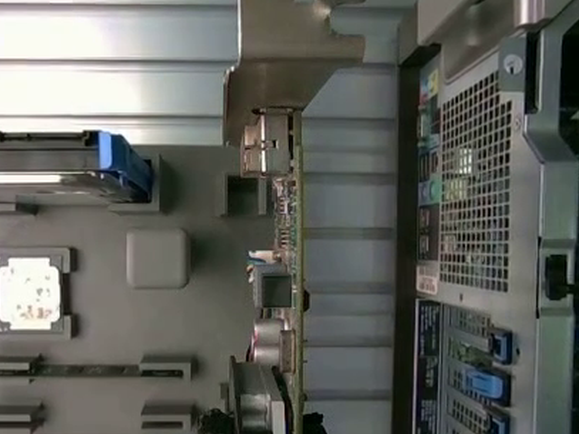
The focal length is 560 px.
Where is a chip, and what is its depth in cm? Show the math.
Location: (34, 293)
Opposite edges: (29, 258), (29, 330)
Size in the image = 330 - 258 = 72 px
Real size ≈ 5.1 cm
Distance from the camera = focal length × real size / size in the image = 560 × 5.1 / 72 = 39.7 cm
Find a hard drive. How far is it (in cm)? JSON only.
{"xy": [12, 152], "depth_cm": 25.2}
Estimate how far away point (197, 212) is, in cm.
40.3
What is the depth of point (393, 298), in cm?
40.9
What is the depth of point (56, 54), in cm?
40.2
